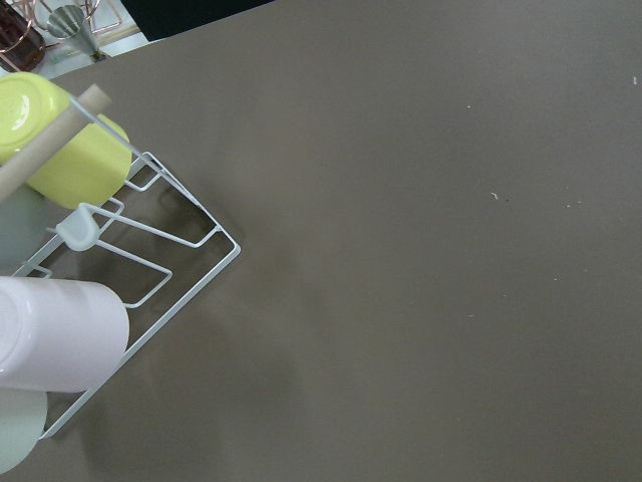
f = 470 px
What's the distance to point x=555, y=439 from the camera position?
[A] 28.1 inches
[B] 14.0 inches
B
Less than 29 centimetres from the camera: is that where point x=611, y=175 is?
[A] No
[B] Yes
A
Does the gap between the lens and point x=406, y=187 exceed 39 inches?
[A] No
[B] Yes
A
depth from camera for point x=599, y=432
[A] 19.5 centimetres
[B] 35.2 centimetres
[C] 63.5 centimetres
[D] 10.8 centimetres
B
